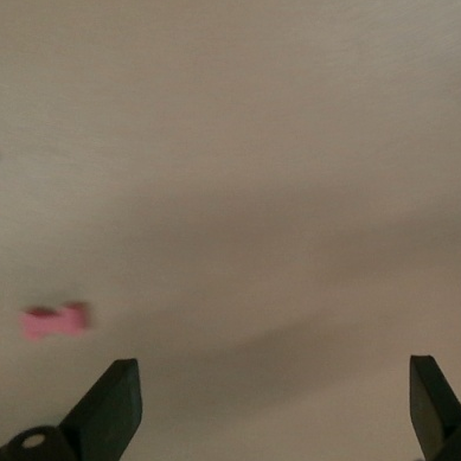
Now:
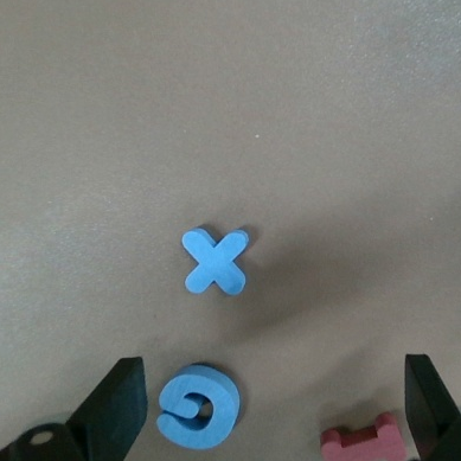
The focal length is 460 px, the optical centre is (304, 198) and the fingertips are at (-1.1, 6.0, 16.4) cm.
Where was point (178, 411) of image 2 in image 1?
out of view
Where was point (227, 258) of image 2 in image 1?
out of view
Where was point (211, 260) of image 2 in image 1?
out of view
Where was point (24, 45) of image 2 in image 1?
out of view
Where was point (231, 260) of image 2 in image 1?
out of view
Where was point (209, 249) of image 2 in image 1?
out of view
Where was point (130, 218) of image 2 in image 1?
out of view
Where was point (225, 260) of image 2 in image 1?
out of view
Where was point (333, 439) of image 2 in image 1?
[31, 312]
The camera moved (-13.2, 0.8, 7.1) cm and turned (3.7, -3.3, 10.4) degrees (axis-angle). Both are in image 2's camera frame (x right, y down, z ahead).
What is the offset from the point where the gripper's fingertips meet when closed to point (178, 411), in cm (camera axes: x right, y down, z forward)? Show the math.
Match in image 1: out of view, so can't triangulate
Depth by eye ≈ 18.1 cm
Right of the camera = (x - centre x) × depth / focal length = (178 - 304) × 18.1 / 460 = -5.0 cm
Down from the camera = (y - centre y) × depth / focal length = (411 - 198) × 18.1 / 460 = 8.4 cm
From the fingertips = (right, down, depth) - fingertips = (-5.0, 8.4, 18.1) - (-1.1, 6.0, 16.4) = (-3.9, 2.4, 1.7) cm
Would the fingertips close on that exact spot? no
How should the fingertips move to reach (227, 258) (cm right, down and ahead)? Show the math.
Match in image 1: out of view, so can't triangulate
Depth by eye ≈ 17.3 cm
Right of the camera = (x - centre x) × depth / focal length = (227 - 304) × 17.3 / 460 = -2.9 cm
Down from the camera = (y - centre y) × depth / focal length = (258 - 198) × 17.3 / 460 = 2.3 cm
From the fingertips = (right, down, depth) - fingertips = (-2.9, 2.3, 17.3) - (-1.1, 6.0, 16.4) = (-1.8, -3.7, 0.9) cm
Would the fingertips close on that exact spot? no
